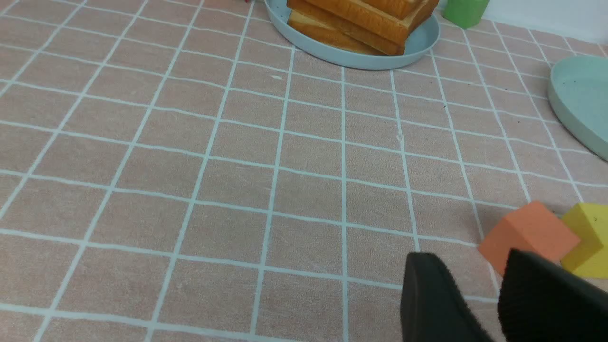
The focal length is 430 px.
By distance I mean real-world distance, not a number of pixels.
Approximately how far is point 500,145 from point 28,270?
0.362 meters

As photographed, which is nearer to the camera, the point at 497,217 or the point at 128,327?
the point at 128,327

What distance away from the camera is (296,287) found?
0.243 meters

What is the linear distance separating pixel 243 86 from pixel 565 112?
305mm

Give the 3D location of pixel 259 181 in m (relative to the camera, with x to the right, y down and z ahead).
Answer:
(-0.033, 0.004, 0.294)

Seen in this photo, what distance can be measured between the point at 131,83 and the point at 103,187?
11.1 cm

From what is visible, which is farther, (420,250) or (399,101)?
(399,101)

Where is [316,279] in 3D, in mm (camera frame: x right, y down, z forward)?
(5, 60, 249)

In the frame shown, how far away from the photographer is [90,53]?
356 mm

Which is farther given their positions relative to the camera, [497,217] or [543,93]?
[543,93]

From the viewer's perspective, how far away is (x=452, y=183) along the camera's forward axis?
1.096ft

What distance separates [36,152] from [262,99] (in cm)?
16.8

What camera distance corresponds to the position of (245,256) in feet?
0.821

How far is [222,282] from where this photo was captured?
0.236 metres

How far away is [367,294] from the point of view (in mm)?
249

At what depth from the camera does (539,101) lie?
45.2cm

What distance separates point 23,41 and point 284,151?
233mm

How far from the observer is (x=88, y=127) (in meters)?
0.298

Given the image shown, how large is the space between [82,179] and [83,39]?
164mm

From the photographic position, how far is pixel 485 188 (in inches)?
13.32

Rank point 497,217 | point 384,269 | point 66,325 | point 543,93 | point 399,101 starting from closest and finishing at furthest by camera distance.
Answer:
point 66,325 < point 384,269 < point 497,217 < point 399,101 < point 543,93

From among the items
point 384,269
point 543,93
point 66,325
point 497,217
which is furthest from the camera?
point 543,93

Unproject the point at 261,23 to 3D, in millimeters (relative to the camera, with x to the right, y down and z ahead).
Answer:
(-47, -160, 448)
